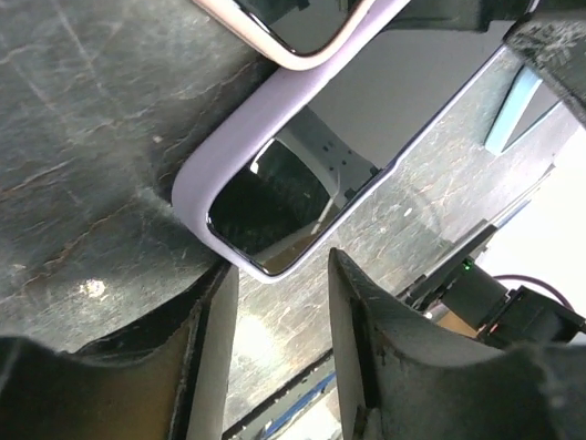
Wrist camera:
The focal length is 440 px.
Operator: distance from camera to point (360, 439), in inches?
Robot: 3.5 inches
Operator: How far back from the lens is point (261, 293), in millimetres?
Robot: 188 millimetres
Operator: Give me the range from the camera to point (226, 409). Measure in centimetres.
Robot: 26.5 centimetres
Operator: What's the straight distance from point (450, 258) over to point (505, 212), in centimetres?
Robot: 16.5 centimetres
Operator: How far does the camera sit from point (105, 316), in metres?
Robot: 0.122 metres
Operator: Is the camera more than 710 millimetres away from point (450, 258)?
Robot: no
